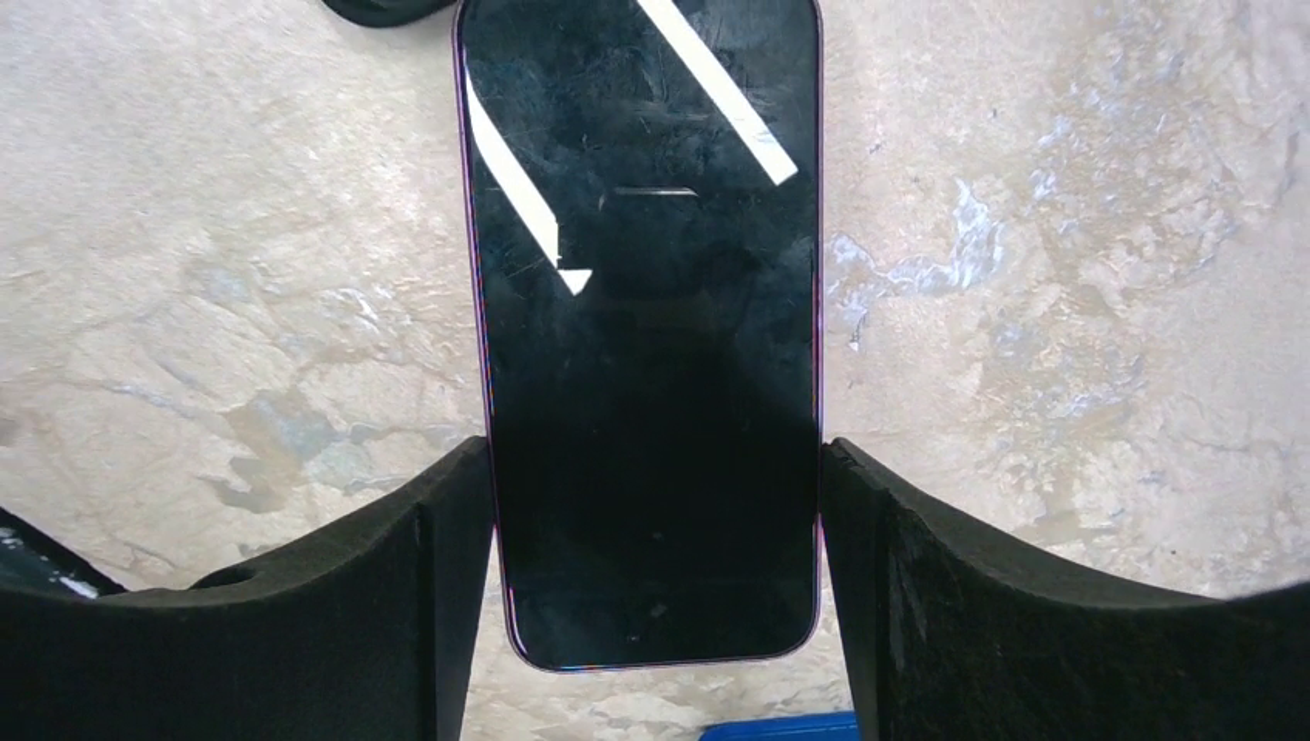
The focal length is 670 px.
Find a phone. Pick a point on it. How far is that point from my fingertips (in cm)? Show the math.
Where the fingertips would meet: at (660, 450), depth ≈ 15.0 cm
Phone: at (638, 101), depth ≈ 13.0 cm
Forward = object depth - fingertip depth = 13.0 - 15.0 = -2.0 cm
Right of the fingertips ≈ -0.4 cm
Down from the fingertips ≈ -6.9 cm
Total distance = √(forward² + right² + down²) = √((-2.0)² + (-0.4)² + (-6.9)²) = 7.2 cm
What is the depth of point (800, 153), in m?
0.135
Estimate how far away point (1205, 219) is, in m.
0.196
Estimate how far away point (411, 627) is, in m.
0.095
